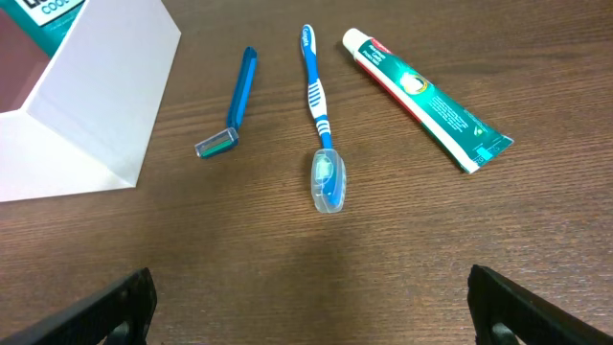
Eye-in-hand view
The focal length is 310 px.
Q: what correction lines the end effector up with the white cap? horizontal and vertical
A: 0.039 m right, then 0.065 m up
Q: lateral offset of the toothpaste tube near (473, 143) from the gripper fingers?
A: 0.104 m right
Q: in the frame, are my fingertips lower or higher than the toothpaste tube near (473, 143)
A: lower
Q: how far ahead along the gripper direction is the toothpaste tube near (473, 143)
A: 0.110 m
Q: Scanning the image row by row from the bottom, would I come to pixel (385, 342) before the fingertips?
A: yes
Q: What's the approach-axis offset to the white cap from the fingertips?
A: 0.193 m
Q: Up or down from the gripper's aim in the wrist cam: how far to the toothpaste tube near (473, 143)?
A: 0.008 m up
